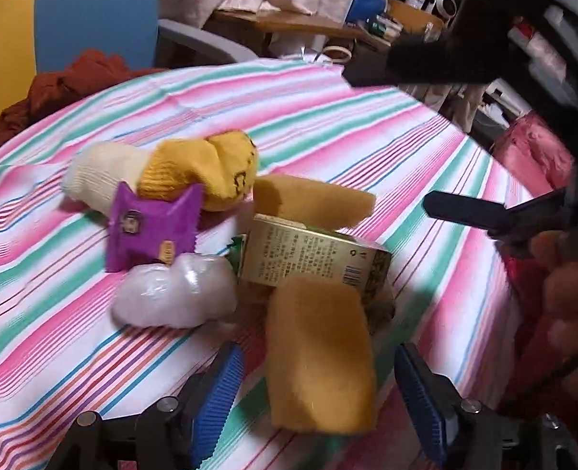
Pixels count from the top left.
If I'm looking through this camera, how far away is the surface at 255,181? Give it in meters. 0.194
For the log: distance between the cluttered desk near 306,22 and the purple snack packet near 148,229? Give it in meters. 0.948
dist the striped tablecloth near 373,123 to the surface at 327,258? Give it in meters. 0.312
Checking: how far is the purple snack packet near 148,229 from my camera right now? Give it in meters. 0.156
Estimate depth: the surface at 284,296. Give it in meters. 0.124
